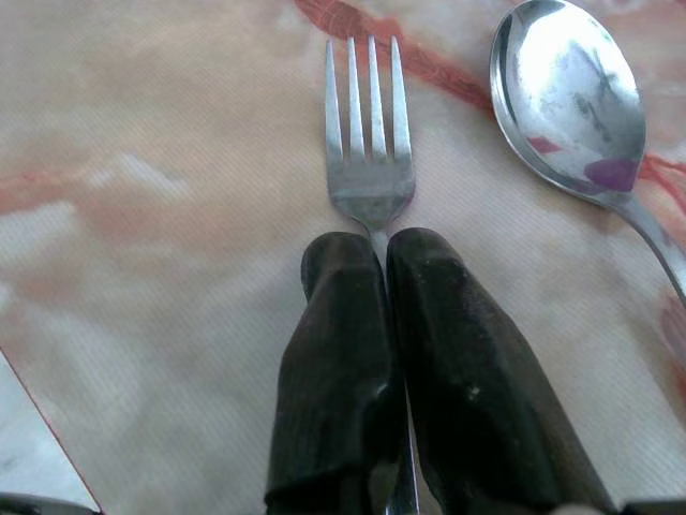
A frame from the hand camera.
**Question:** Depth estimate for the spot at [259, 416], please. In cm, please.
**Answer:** 9.0 cm

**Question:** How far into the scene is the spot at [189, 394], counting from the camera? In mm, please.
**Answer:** 93 mm

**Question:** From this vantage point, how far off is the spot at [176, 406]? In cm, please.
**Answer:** 9.2 cm

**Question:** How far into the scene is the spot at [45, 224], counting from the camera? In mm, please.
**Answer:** 110 mm

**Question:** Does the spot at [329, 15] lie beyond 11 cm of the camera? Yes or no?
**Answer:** yes

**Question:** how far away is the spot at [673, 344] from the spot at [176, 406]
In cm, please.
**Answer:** 11.1 cm

